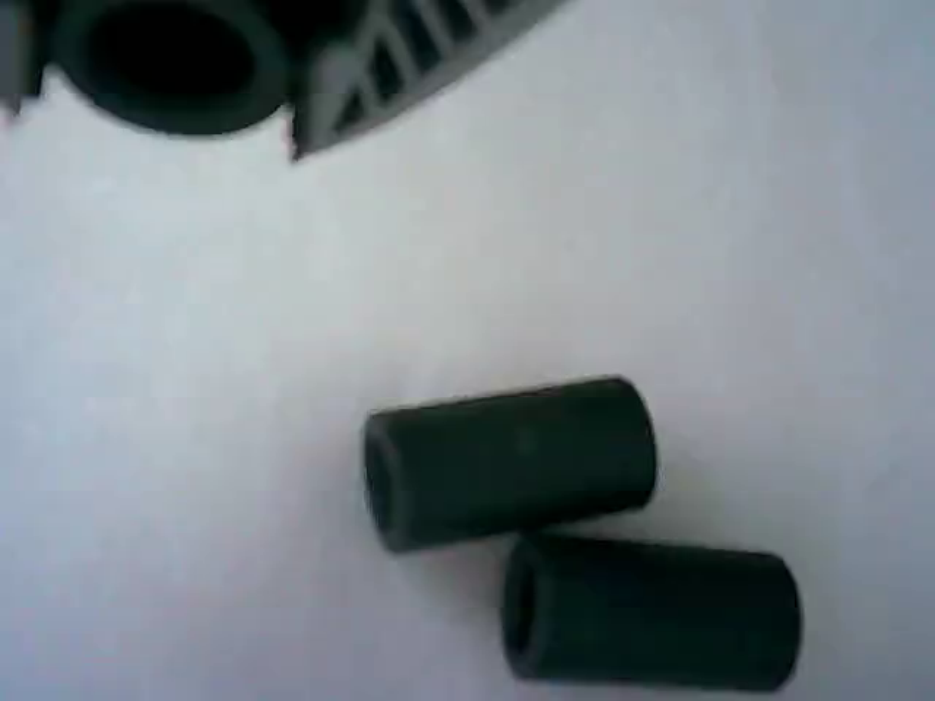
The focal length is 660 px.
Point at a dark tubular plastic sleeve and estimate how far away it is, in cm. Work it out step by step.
Location: (459, 470)
Opposite edges: (367, 485), (653, 438)
Span in pixels = sqrt((653 - 367)^2 + (485 - 438)^2) = 290 px
Real span ≈ 8.8 cm
Distance = focal length * real span / span in pixels = 660 * 8.8 / 290 = 20.0 cm
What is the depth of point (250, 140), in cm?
20.2
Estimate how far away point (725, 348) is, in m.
0.205
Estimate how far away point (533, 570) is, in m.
0.195
